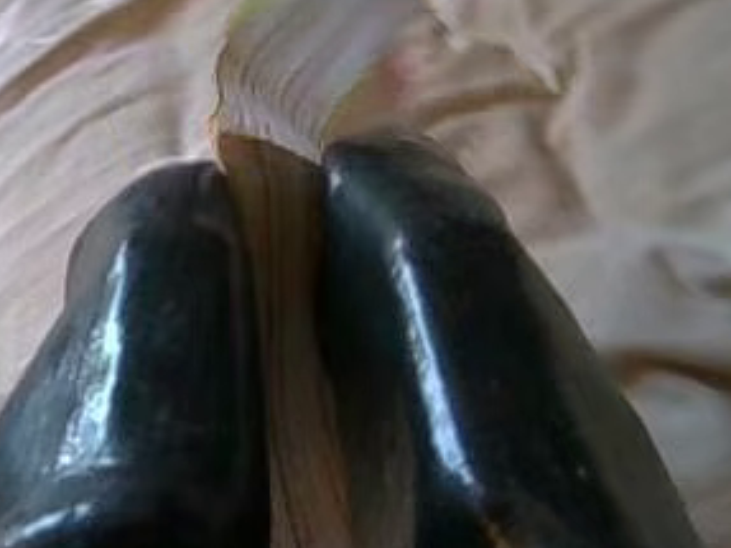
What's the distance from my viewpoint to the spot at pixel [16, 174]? 53.8 centimetres
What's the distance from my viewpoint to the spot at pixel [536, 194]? 38.4 centimetres
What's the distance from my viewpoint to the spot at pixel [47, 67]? 57.6 centimetres
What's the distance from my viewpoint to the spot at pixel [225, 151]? 9.3 centimetres
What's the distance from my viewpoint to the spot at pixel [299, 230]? 8.9 centimetres
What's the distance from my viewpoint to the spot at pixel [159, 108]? 51.5 centimetres
